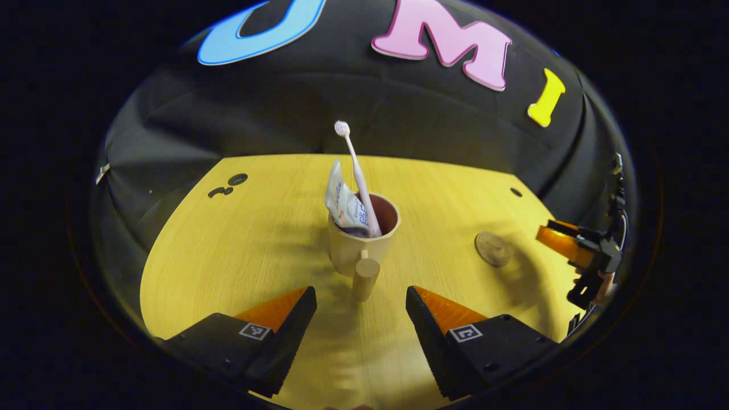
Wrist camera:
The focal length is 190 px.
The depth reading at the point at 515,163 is 48.9 cm.
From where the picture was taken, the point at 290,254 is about 23.6 cm away.
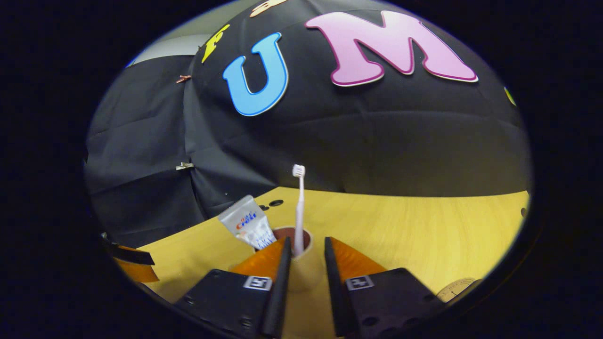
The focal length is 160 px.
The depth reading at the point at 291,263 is 11.7 cm.
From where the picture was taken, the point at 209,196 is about 73.6 cm away.
